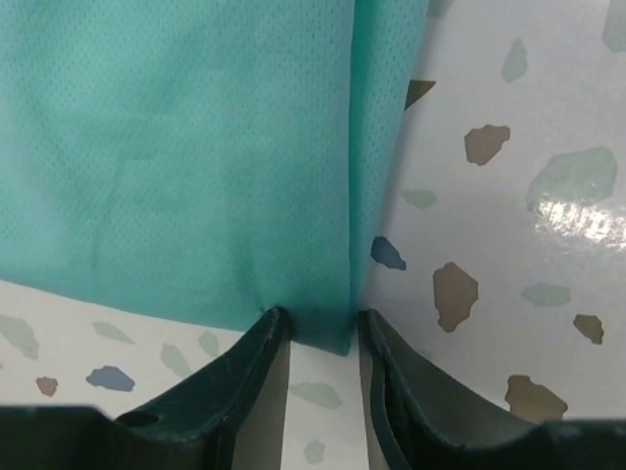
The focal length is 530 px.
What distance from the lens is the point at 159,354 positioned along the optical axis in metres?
0.177

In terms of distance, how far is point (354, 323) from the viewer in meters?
0.148

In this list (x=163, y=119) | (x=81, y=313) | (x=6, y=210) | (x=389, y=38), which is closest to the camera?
(x=389, y=38)

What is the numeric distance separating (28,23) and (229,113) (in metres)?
0.053

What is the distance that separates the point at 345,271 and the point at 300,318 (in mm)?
21

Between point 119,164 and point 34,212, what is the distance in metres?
0.034

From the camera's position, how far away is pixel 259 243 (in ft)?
0.459

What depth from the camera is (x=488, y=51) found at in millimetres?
115

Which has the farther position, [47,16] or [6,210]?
[6,210]

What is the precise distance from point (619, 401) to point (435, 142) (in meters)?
0.089

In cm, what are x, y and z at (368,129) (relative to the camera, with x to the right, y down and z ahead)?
(1.3, -2.4, 12.1)

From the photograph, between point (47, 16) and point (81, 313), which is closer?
point (47, 16)

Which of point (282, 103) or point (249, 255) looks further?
point (249, 255)

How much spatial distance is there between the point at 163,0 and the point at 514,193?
0.092 metres

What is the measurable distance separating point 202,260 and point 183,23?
61mm

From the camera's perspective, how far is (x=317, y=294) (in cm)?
14.2

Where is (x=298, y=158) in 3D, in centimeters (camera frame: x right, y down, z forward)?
(-0.3, -1.8, 12.6)

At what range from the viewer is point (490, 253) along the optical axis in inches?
5.24

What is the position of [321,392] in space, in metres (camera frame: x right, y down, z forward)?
(0.003, 0.050, 0.166)

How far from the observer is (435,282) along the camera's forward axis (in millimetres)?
140

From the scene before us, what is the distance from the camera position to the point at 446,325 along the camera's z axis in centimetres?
14.5

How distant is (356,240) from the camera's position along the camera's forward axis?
0.135 metres

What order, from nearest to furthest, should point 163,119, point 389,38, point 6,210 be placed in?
point 389,38
point 163,119
point 6,210
